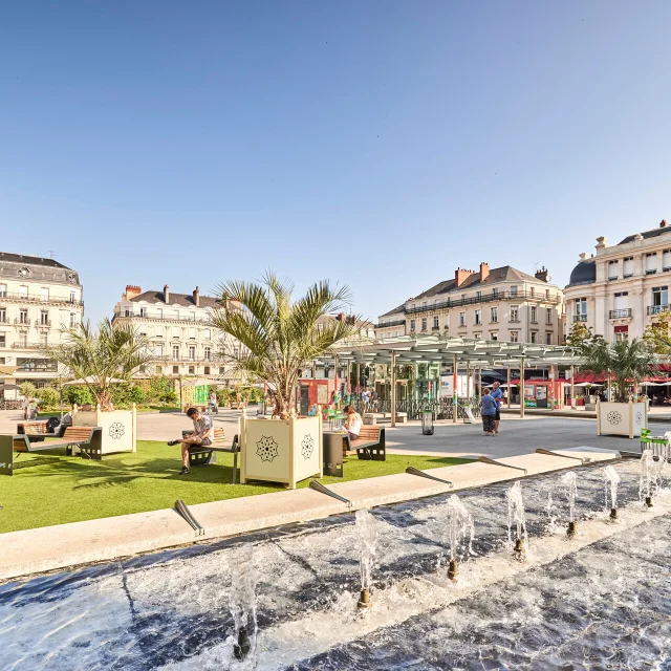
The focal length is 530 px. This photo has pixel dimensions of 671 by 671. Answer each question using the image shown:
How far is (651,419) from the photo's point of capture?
870 inches

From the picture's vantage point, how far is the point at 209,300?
79875mm

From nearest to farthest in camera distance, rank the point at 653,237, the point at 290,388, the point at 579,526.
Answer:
the point at 579,526 < the point at 290,388 < the point at 653,237

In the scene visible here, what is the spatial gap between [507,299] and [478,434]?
44.2m

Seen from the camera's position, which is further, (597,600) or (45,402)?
(45,402)

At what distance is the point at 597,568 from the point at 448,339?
14.1 metres

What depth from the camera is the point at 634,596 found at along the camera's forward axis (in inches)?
176

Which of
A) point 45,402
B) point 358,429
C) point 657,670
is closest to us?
point 657,670

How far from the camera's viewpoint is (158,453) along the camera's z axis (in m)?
12.0

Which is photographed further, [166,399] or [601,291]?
[601,291]

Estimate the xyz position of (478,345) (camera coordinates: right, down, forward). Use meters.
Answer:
(5.47, 0.38, 20.28)

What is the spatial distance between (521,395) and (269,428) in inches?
743

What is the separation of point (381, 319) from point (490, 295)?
72.7 feet

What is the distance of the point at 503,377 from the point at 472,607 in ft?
135

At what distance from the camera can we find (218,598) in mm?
4336

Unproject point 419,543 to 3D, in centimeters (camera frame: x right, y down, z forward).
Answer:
(90, 222, 565)

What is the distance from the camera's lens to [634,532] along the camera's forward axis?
20.4 ft

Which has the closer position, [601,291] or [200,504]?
[200,504]

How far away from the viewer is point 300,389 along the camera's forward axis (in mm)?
25250

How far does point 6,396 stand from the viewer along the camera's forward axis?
48.3m

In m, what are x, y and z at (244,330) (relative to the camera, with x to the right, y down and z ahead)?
(-1.46, -0.08, 8.53)

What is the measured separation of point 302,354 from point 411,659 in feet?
18.8

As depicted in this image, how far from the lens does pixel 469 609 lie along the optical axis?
163 inches
